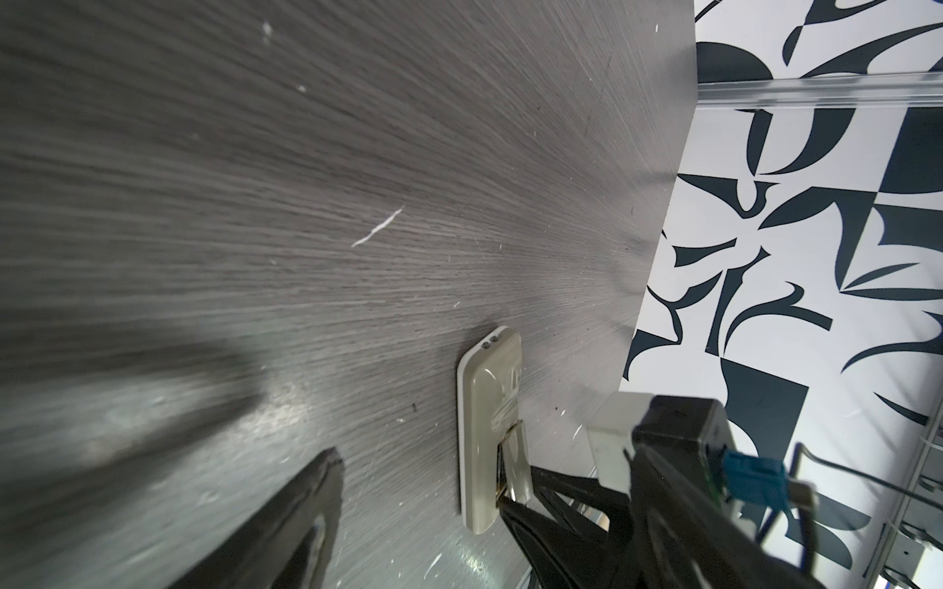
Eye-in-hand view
| TCP lateral offset to the remote at (485, 408) (centimeters) | right 0.3 |
| the remote at (485, 408) offset from the fingertips along pointing direction (centimeters) | 6.9 |
